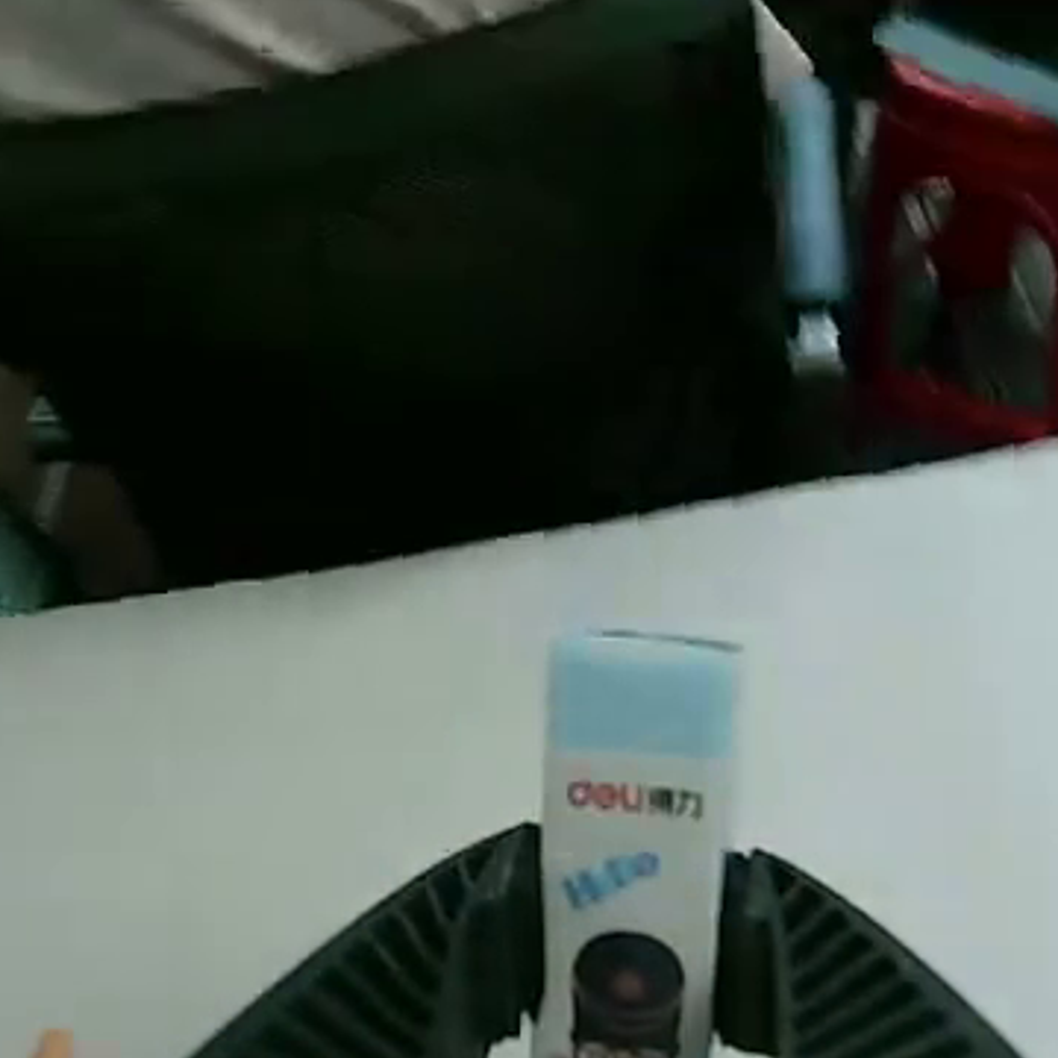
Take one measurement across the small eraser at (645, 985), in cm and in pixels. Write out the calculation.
True span ≈ 1.7 cm
Edge pixels: (548, 980), (712, 990)
Span in the image = √((712 − 548)² + (990 − 980)²) = 164 px
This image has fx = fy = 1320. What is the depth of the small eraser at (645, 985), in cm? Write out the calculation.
Distance = focal length × true span ÷ span in the image = 1320 × 1.7 ÷ 164 = 13.7 cm
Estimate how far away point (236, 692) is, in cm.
53.4
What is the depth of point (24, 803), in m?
0.513
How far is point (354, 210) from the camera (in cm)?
53.5
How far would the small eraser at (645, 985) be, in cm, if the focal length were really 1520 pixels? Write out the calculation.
Distance = focal length × true span ÷ span in the image = 1520 × 1.7 ÷ 164 = 15.8 cm
